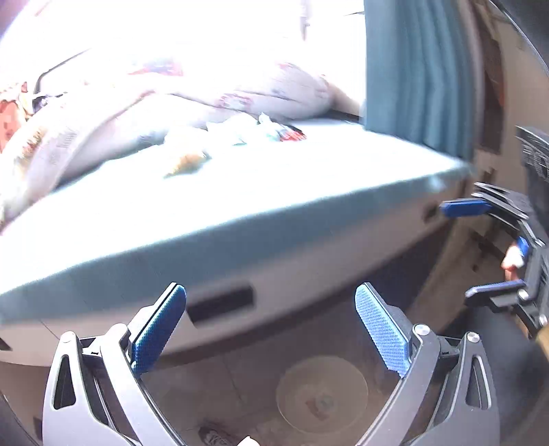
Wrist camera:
### Relative to the camera, is the pillow seen at (275, 93) nearer than the bed seen at (275, 192)? Answer yes or no.
No.

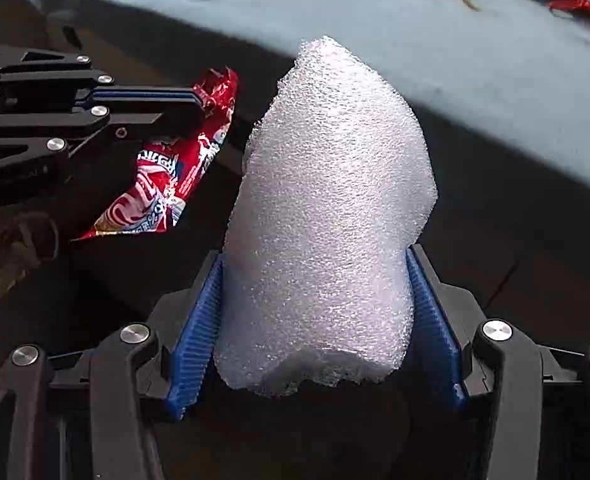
### Relative to the camera, is the spot at pixel (106, 88) nearer than the foam sheet seen at (330, 220)? Answer yes or no.
No.

